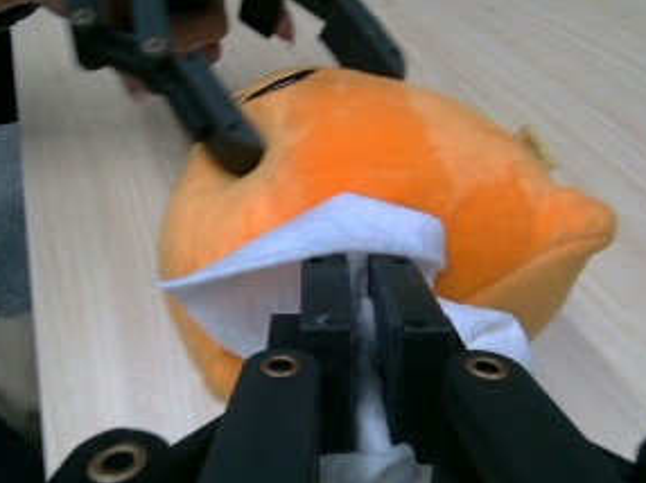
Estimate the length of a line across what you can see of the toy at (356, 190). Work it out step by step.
Real size ≈ 12.1 cm
Edge pixels: (188, 163), (612, 231)
Size in pixels = √((612 − 188)² + (231 − 163)²) = 429 px
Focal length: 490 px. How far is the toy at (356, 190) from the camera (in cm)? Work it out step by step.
Distance = focal length × real size / size in pixels = 490 × 12.1 / 429 = 13.8 cm
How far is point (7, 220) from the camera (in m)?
1.252
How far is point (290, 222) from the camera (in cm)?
11.2
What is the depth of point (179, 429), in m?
0.182
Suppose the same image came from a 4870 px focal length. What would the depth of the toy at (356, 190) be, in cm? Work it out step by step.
Distance = focal length × real size / size in pixels = 4870 × 12.1 / 429 = 137.4 cm
